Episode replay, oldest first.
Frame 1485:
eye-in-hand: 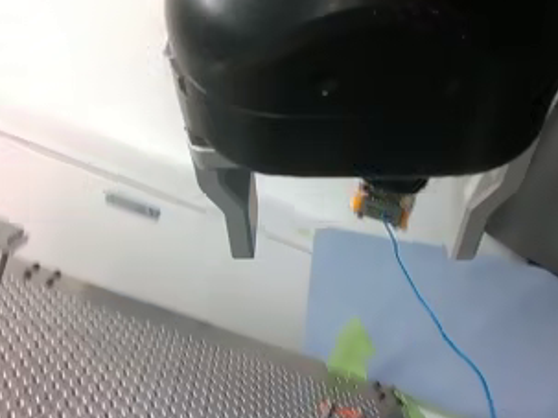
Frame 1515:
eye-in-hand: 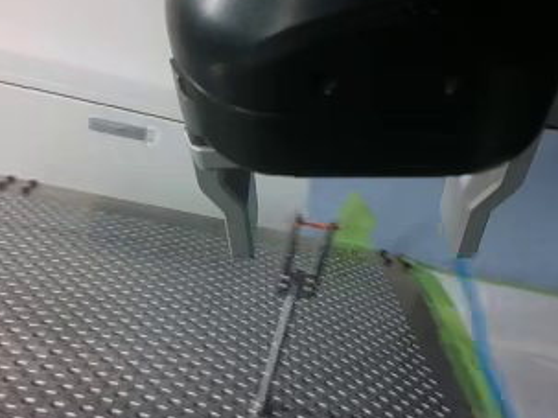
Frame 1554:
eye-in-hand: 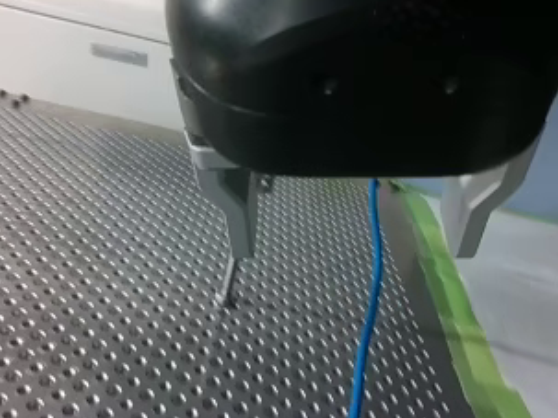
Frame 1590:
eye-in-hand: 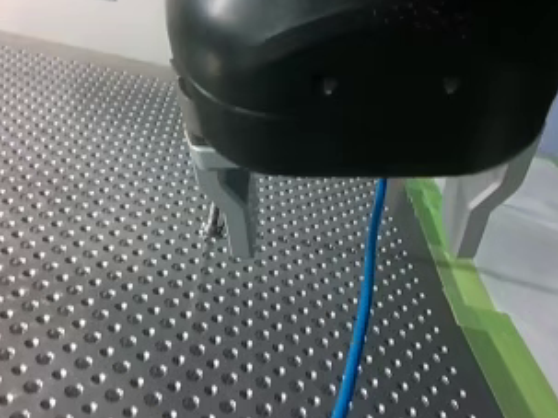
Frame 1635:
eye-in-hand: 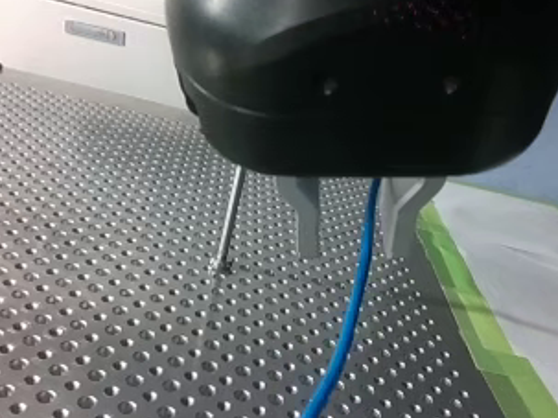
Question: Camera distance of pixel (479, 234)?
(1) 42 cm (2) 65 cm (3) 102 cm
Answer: (2)

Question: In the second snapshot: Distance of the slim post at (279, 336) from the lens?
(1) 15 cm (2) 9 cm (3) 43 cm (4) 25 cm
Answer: (3)

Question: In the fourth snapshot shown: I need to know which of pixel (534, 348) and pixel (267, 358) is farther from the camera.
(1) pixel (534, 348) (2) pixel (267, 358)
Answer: (1)

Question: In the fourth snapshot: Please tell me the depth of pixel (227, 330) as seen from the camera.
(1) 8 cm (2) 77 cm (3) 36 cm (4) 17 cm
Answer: (3)

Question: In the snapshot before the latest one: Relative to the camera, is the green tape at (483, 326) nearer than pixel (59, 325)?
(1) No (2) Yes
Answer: (1)

